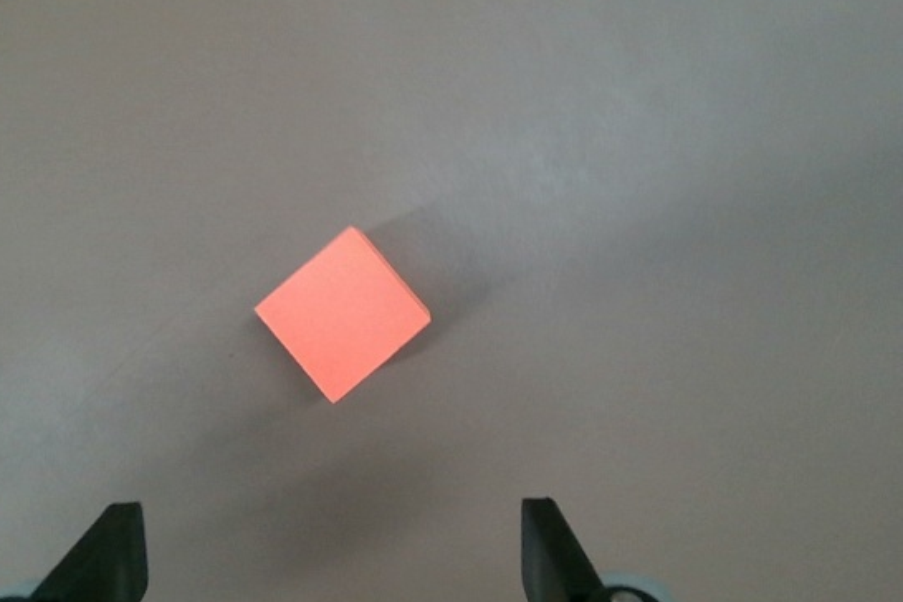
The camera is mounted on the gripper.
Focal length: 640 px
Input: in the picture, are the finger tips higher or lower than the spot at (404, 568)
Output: higher
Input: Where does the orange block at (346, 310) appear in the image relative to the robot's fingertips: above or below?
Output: above
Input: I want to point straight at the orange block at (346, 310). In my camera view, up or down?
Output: up
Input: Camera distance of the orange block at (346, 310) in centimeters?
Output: 29.9
